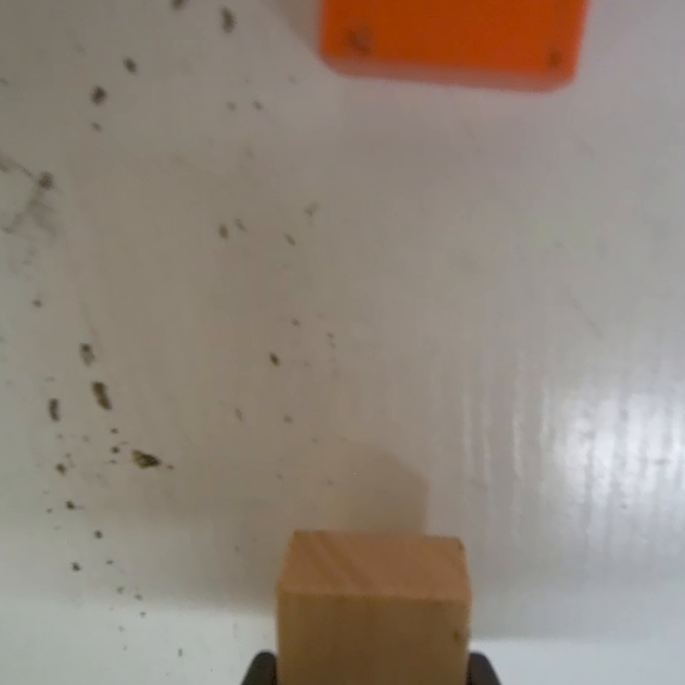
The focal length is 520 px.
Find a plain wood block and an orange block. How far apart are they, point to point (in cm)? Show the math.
Plain wood block: at (374, 617), depth ≈ 7.1 cm
Orange block: at (457, 1), depth ≈ 5.5 cm
Gap in the image plane ≈ 6.9 cm
Depth gap = 7.1 − 5.5 = 1.6 cm
Straight-line distance = √(gap in the image plane² + depth gap²) = √(6.9² + 1.6²) = 7.1 cm
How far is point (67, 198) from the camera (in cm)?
8.2
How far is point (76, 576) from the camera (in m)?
0.110
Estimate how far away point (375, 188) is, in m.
0.075
